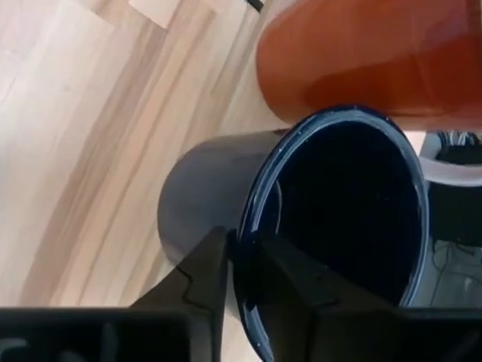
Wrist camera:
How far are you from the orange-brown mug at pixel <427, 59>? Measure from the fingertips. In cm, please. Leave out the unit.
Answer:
9.2
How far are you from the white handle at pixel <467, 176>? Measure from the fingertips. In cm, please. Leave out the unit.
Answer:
14.1
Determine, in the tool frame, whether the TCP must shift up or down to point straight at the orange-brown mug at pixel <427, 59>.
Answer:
up
